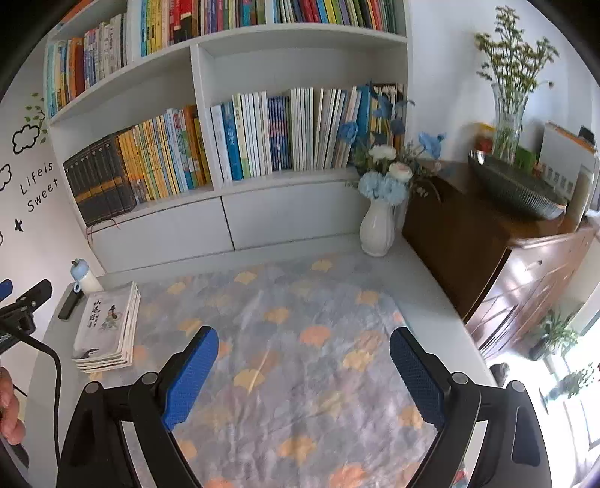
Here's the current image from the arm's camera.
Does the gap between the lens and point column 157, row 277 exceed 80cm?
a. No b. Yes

a.

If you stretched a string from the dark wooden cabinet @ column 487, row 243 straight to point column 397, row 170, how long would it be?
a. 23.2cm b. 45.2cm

a.

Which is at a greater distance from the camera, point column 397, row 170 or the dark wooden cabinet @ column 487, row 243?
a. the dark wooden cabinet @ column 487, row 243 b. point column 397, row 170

b.

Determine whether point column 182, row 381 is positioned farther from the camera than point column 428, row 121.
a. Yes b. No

b.

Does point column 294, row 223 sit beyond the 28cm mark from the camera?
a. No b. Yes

b.

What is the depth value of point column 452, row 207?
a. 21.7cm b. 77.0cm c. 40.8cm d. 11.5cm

c.

